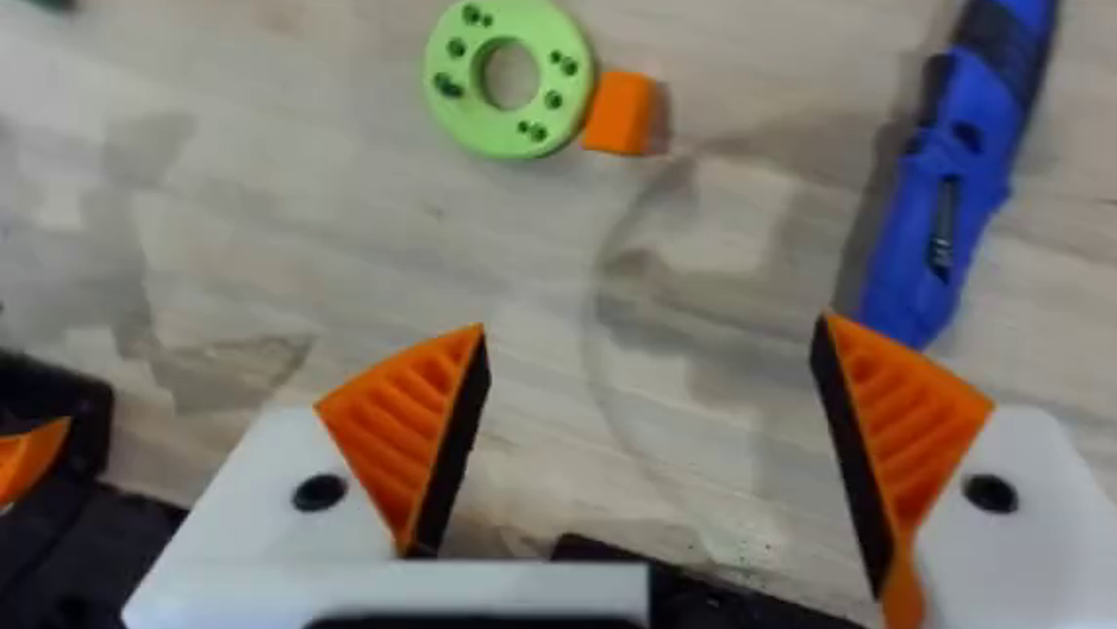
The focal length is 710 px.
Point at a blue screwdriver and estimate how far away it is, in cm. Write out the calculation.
Location: (983, 79)
Edges: (915, 133), (1012, 163)
Span in pixels = √((1012 − 915)² + (163 − 133)²) = 102 px
Real span ≈ 4.7 cm
Distance from the camera = focal length × real span / span in pixels = 710 × 4.7 / 102 = 32.7 cm
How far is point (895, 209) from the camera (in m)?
0.351
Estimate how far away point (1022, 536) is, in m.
0.111
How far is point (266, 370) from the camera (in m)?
0.440
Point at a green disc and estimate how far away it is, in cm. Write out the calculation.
Location: (500, 14)
Edges: (422, 73), (592, 73)
Span in pixels = 592 − 422 = 170 px
Real span ≈ 9.0 cm
Distance from the camera = focal length × real span / span in pixels = 710 × 9.0 / 170 = 37.6 cm
